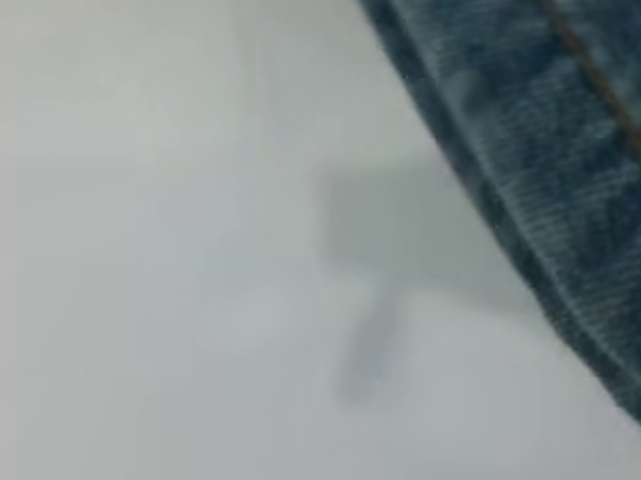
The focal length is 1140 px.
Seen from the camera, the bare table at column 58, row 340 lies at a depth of 11 in.
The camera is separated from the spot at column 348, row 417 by 10 in.
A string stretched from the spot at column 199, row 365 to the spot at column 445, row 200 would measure 3 in.
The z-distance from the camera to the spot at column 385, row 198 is 9 in.
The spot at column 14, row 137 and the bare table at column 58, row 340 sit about 2 in from each other.
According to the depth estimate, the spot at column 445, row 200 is 9 in from the camera.
